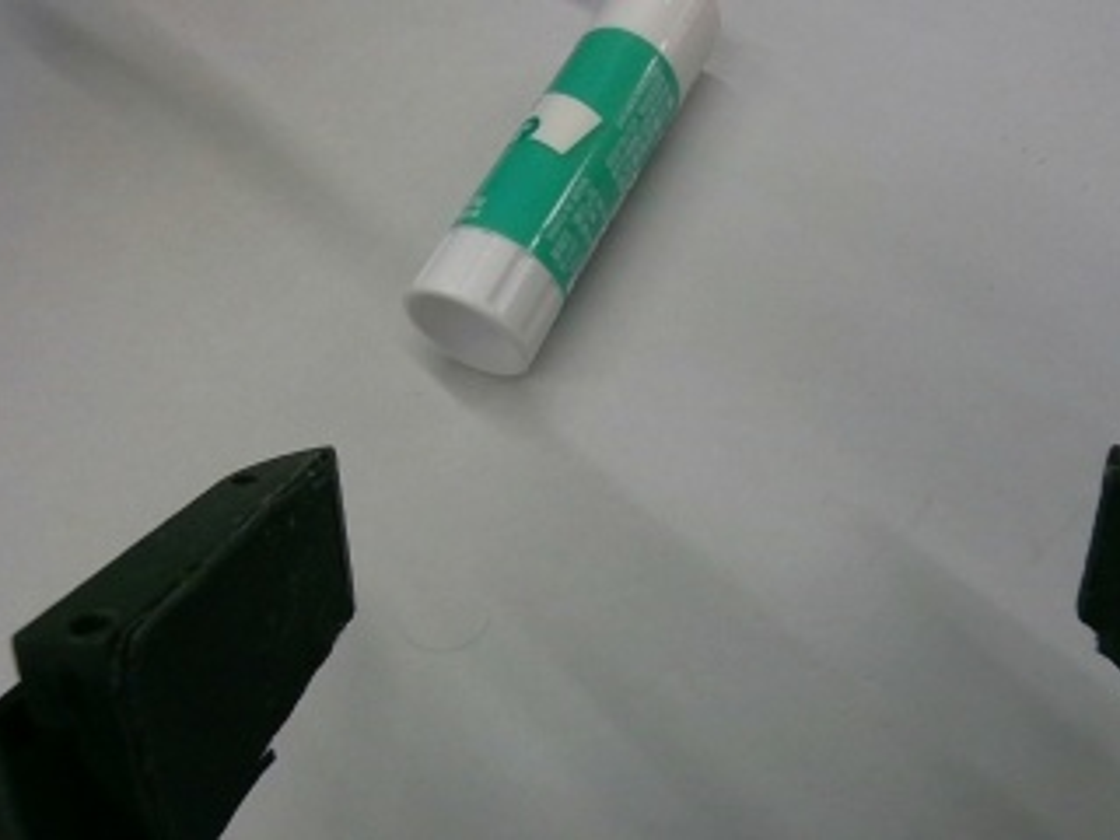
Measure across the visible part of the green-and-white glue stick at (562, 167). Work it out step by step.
Real size ≈ 2.3 cm
Endpoints: (516, 141), (622, 202)
Size in pixels = √((622 - 516)² + (202 - 141)²) = 122 px
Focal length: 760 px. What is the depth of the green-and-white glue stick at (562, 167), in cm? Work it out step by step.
Depth = focal length × real size / size in pixels = 760 × 2.3 / 122 = 14.3 cm
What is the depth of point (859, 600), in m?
0.122
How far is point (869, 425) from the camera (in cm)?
13.7
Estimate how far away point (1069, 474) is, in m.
0.130
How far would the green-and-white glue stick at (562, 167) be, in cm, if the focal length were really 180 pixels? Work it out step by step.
Depth = focal length × real size / size in pixels = 180 × 2.3 / 122 = 3.4 cm
